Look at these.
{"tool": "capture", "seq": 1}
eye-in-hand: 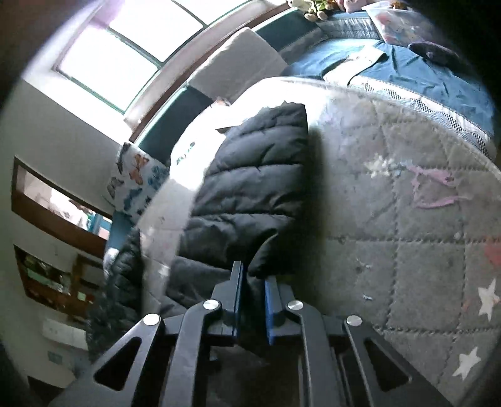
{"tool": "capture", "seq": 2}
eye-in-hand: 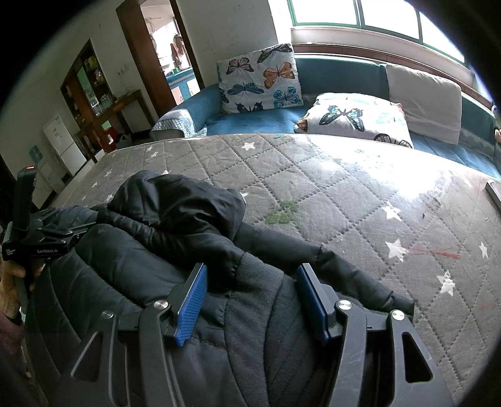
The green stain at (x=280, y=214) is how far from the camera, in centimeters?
The depth is 17.4 centimetres.
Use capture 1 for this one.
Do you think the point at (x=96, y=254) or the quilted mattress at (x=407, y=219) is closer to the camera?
The quilted mattress at (x=407, y=219) is in front.
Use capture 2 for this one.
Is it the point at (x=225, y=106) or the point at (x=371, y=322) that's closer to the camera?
The nearer one is the point at (x=371, y=322).
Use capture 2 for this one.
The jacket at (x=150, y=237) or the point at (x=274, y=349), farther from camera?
I think the jacket at (x=150, y=237).
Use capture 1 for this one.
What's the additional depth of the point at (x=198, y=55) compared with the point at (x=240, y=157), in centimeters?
Looks like 121.3 centimetres.
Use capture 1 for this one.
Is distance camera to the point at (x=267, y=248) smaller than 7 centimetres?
No
